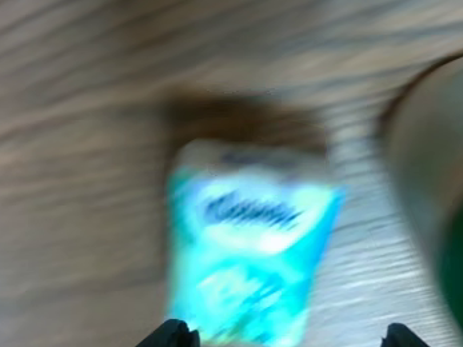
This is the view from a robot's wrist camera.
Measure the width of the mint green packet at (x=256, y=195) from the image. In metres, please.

0.048 m.

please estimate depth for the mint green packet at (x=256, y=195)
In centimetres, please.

12.3 cm.

